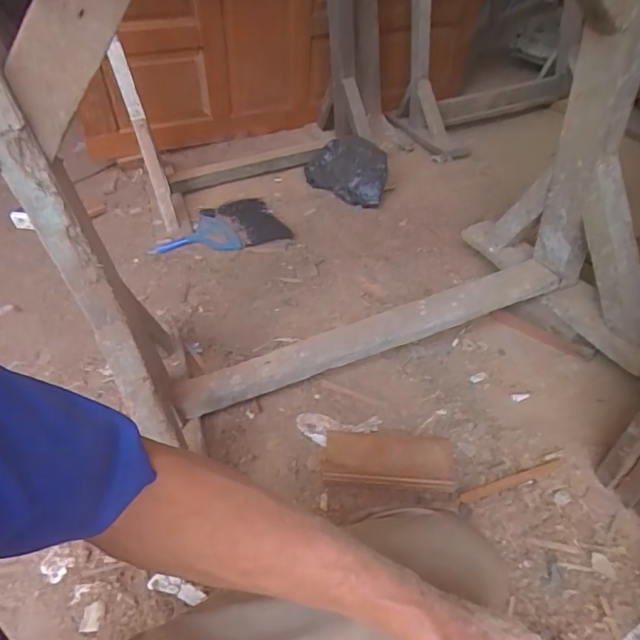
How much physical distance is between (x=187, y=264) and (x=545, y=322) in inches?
35.70

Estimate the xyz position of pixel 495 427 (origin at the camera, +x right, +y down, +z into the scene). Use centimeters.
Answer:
(32.2, 19.8, 85.9)

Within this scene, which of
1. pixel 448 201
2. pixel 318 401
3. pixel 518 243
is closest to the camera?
pixel 318 401

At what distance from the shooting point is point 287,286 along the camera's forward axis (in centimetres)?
117.3

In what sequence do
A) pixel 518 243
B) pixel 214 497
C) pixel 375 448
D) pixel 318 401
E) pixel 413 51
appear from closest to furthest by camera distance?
pixel 214 497
pixel 375 448
pixel 318 401
pixel 518 243
pixel 413 51

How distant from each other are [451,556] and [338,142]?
1377 millimetres

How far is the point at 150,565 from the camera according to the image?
329 mm

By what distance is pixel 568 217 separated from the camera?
0.927 metres

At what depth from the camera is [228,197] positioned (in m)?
1.639

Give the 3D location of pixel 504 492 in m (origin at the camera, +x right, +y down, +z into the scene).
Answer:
(0.298, 0.278, 0.757)

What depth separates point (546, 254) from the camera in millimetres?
993

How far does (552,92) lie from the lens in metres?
2.062

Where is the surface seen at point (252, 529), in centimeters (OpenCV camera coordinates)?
(-4.7, 14.6, 32.6)

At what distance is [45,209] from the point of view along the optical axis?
53.0 cm

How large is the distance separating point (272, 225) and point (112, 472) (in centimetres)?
110.5

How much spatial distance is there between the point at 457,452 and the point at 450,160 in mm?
1374

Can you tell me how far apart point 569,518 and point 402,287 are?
0.639 metres

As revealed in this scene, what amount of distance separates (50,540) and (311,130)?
2.124 m

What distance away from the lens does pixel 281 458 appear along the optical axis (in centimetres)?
80.1

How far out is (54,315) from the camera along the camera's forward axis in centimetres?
127.7

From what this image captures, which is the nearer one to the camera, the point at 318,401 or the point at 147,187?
the point at 318,401

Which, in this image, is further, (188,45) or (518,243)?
(188,45)

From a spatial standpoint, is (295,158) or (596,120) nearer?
(596,120)
